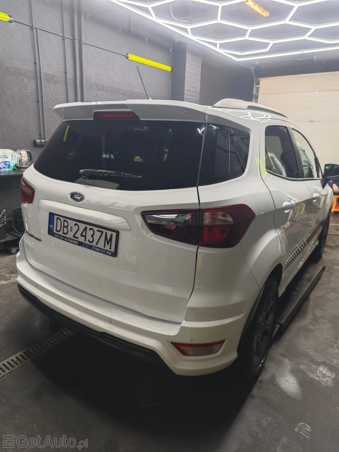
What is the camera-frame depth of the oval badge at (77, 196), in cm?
150.7
